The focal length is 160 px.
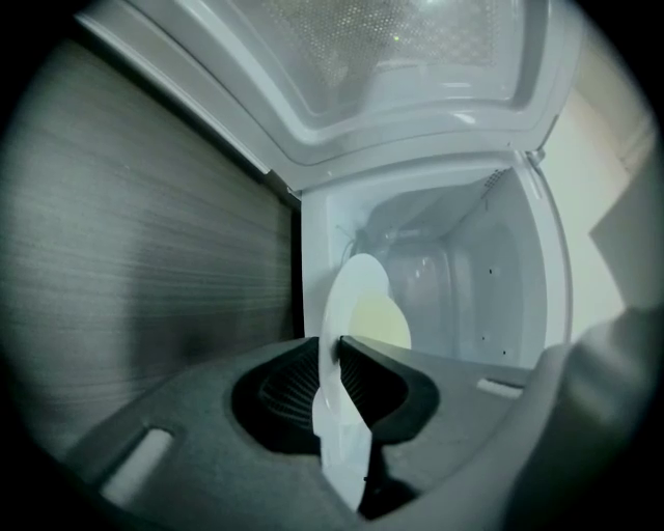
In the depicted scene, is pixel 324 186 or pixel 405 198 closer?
pixel 324 186

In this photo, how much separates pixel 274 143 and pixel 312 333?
0.157m

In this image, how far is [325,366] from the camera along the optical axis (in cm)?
9.9

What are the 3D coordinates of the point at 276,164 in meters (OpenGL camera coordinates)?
(-0.045, 0.082, -0.111)

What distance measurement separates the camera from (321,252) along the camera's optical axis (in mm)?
140

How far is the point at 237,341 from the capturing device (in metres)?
0.094

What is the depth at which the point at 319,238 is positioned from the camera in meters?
0.142

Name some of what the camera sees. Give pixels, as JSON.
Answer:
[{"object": "plate", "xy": [357, 310]}]

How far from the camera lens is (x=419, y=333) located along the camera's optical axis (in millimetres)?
316

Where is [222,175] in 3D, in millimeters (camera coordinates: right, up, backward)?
(-80, 64, -91)

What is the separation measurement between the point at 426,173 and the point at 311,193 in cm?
10.8

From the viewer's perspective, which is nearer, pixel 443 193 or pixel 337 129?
pixel 337 129

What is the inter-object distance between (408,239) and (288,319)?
0.303 m

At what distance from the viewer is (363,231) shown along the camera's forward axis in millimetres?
264

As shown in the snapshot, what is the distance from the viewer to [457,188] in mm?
134

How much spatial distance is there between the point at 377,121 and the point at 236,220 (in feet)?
0.396

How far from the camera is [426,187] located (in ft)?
0.426

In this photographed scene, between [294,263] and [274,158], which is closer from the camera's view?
[274,158]
